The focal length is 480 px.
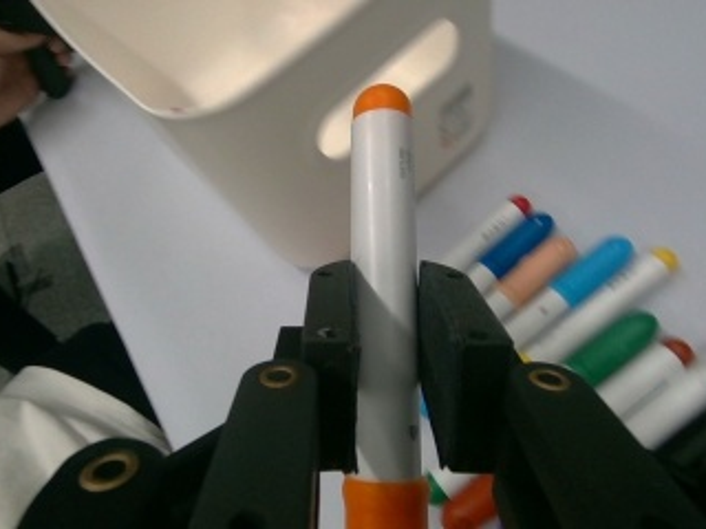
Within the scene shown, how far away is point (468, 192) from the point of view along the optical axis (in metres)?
0.291

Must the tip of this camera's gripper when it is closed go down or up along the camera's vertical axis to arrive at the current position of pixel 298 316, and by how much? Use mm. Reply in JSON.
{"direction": "down", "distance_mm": 22}

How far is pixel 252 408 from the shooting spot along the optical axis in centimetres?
6.4

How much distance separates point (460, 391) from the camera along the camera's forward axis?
0.075 m

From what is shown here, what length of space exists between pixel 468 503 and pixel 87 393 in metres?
0.335

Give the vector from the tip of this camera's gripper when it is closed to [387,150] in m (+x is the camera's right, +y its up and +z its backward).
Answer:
(0.003, 0.035, 0.001)

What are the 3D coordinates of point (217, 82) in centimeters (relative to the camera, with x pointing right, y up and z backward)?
(-11.3, 15.1, -39.3)

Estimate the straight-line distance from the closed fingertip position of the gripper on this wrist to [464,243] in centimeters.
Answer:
16.1

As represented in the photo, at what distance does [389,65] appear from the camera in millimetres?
199

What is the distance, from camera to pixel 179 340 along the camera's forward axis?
29.6 cm

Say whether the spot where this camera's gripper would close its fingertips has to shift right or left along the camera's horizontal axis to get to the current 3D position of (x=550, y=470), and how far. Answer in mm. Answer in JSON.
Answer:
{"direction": "right", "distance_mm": 18}

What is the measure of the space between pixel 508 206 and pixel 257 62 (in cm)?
24.6

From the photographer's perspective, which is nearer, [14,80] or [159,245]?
[159,245]

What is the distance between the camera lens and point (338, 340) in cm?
7.5

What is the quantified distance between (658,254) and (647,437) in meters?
0.087

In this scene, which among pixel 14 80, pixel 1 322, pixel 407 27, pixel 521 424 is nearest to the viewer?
pixel 521 424

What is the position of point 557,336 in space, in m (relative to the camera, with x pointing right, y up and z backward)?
(0.096, -0.034, -0.229)

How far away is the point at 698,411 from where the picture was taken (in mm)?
206

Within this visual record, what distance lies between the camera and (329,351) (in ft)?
0.246

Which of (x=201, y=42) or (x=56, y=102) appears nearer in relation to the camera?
(x=201, y=42)

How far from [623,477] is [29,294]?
1.571m

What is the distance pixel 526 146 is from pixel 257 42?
241 millimetres

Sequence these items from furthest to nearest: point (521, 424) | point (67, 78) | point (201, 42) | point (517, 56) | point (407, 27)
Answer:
point (67, 78) > point (201, 42) > point (517, 56) > point (407, 27) > point (521, 424)

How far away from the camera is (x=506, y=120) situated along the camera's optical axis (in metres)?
0.309

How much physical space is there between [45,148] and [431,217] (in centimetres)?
36.5

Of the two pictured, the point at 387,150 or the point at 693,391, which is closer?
the point at 387,150

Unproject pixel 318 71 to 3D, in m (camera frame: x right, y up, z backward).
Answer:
(-0.013, 0.072, -0.177)
